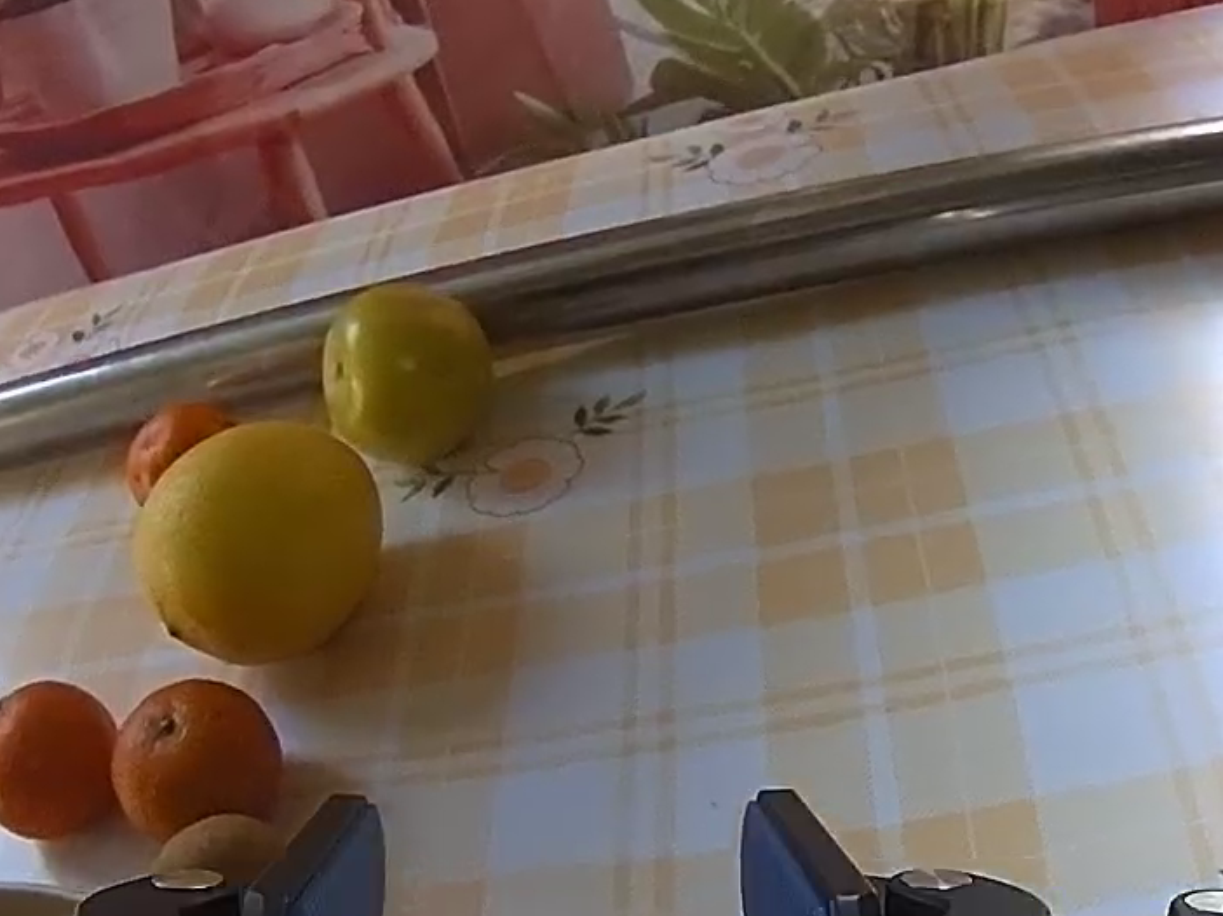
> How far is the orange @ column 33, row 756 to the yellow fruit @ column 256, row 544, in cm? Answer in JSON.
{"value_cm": 7.1}
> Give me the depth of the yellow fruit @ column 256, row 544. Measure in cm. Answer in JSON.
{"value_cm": 28.4}
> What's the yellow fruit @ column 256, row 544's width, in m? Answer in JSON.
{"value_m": 0.059}
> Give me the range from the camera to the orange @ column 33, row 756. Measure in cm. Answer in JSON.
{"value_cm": 27.5}
